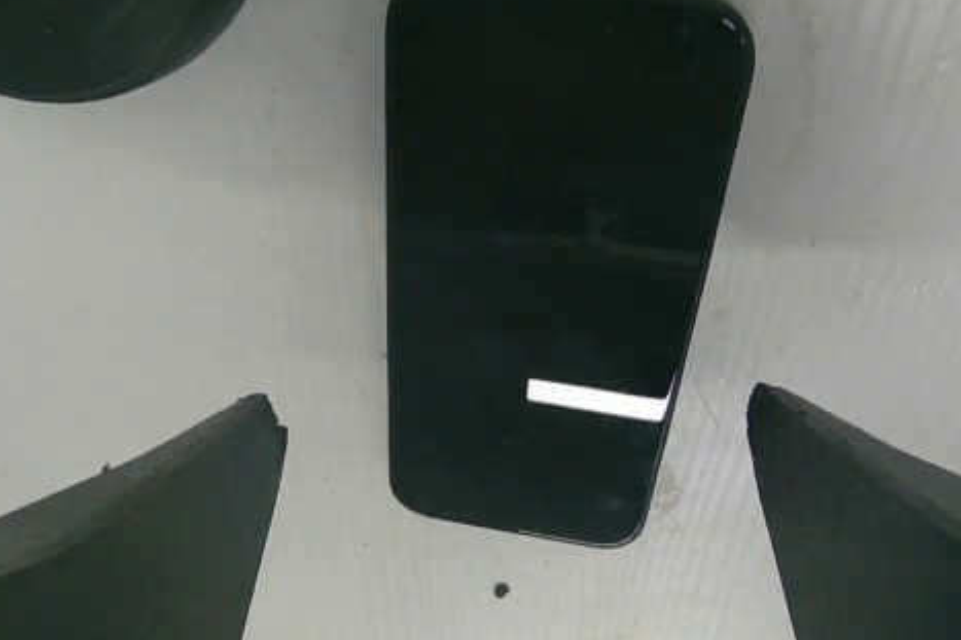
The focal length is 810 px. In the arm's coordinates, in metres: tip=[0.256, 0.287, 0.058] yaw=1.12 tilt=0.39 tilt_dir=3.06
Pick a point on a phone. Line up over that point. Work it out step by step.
Phone: at (566, 110)
Where the gripper would land: (541, 298)
Error right in the image ≈ 0.005 m
Error up in the image ≈ 0.045 m
Image right, in the arm's axes = (cos(yaw), sin(yaw)) = (cos(1.12), sin(1.12)) = (0.436, 0.900)
Image up, in the arm's axes = (-sin(yaw), cos(yaw)) = (-0.900, 0.436)
Move = error right × image right + error up × image up = 0.005 × (0.436, 0.900) + 0.045 × (-0.900, 0.436) = (-0.038, 0.024) m
Target = tip + move = (0.256, 0.287) + (-0.038, 0.024) = (0.218, 0.311) m
Length of the move = √((-0.038)² + 0.024²) = 0.045 m
Lined up before the move (within 0.02 m)? 0.045 ≥ 0.02, so no
